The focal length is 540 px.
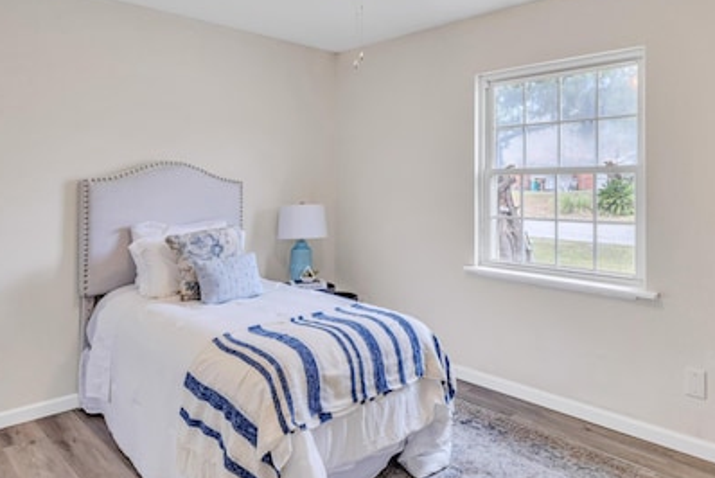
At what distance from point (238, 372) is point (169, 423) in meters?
0.50

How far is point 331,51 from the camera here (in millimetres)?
4415

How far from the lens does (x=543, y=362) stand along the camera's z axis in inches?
127

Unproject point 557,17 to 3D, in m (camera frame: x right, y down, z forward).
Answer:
(1.17, -1.30, 2.97)

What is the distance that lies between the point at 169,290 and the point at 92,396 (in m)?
0.69

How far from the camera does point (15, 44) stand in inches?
119

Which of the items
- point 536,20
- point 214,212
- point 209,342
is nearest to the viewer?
point 209,342

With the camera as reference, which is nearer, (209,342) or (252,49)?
(209,342)

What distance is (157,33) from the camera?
350 centimetres

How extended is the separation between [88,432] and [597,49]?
11.2 feet

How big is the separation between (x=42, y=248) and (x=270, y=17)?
1945 mm

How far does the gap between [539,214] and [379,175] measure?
1.35m

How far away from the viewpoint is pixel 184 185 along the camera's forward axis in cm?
364

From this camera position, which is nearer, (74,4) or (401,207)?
(74,4)

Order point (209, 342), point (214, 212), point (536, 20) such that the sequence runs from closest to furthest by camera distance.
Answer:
point (209, 342) < point (536, 20) < point (214, 212)

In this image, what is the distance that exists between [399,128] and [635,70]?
5.60 feet

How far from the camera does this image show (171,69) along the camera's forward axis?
358 cm

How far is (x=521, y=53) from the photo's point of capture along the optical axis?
317 cm

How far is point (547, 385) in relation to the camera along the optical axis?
10.6 feet

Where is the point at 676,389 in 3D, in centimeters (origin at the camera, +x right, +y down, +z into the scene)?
(161, 75, 267)

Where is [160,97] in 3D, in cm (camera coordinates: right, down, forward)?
(-126, -92, 356)

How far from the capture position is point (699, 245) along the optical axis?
2.53 metres

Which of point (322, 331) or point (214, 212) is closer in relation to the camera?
point (322, 331)
